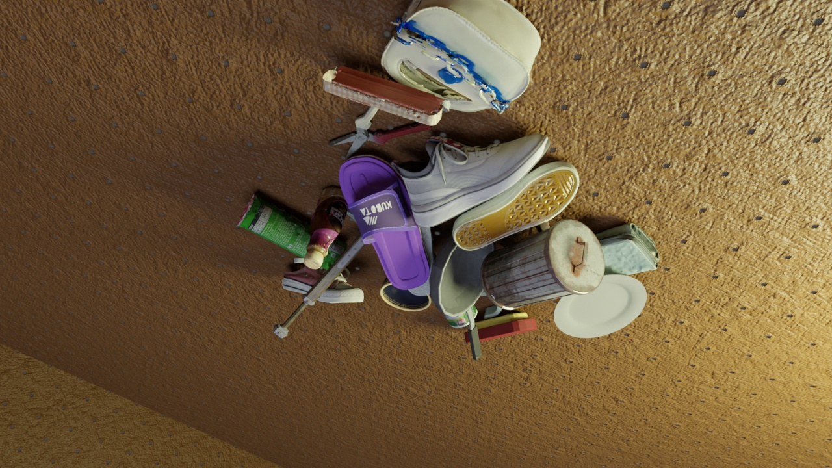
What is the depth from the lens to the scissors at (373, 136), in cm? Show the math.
Opposite edges: (342, 157), (432, 125)
True span parallel to the image plane ≈ 15.6 cm
Apparent span = √((432 − 342)² + (157 − 125)²) = 96 px
Focal length ≈ 600 px
Distance = focal length × true span / apparent span = 600 × 15.6 / 96 = 97.5 cm
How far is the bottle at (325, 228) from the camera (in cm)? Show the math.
Opposite edges: (339, 187), (311, 269)
True span parallel to the image plane ≈ 15.9 cm
Apparent span = √((339 − 311)² + (269 − 187)²) = 87 px
Distance = focal length × true span / apparent span = 600 × 15.9 / 87 = 109.7 cm
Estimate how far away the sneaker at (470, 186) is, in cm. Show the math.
Opposite edges: (410, 204), (546, 136)
True span parallel to the image plane ≈ 24.5 cm
Apparent span = √((546 − 410)² + (204 − 136)²) = 152 px
Distance = focal length × true span / apparent span = 600 × 24.5 / 152 = 96.7 cm
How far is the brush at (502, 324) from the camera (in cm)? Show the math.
Opposite edges: (478, 331), (535, 318)
True span parallel to the image plane ≈ 13.4 cm
Apparent span = √((535 − 478)² + (331 − 318)²) = 58 px
Distance = focal length × true span / apparent span = 600 × 13.4 / 58 = 138.6 cm
